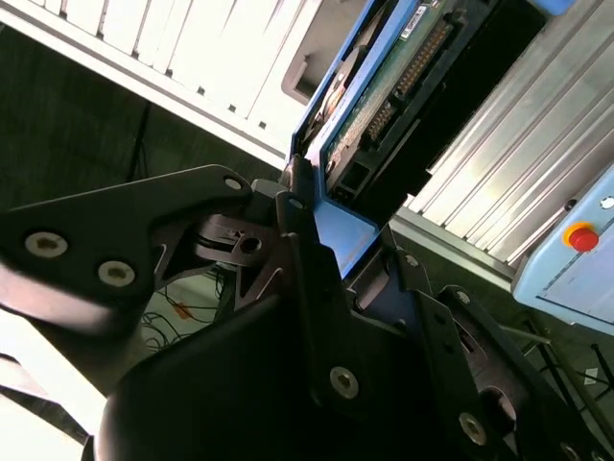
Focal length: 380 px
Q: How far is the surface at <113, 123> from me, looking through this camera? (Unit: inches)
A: 51.8 inches
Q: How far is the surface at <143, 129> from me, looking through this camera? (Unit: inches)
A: 51.6 inches
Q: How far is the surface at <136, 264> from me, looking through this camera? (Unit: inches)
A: 2.8 inches
